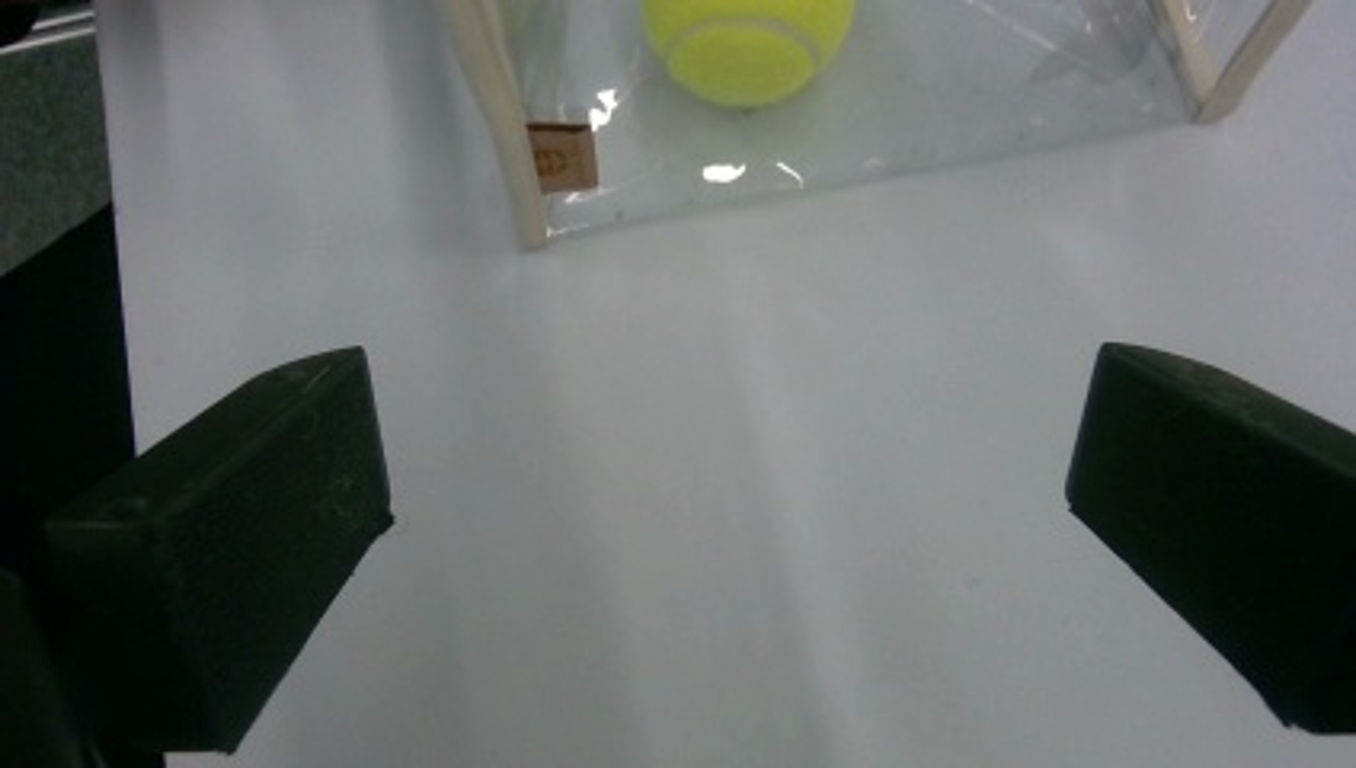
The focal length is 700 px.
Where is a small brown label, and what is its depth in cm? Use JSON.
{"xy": [561, 155], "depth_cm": 19.6}
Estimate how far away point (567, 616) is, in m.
0.214
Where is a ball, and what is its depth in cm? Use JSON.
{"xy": [743, 49], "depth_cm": 21.0}
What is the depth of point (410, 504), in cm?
22.3
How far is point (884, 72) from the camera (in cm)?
25.1
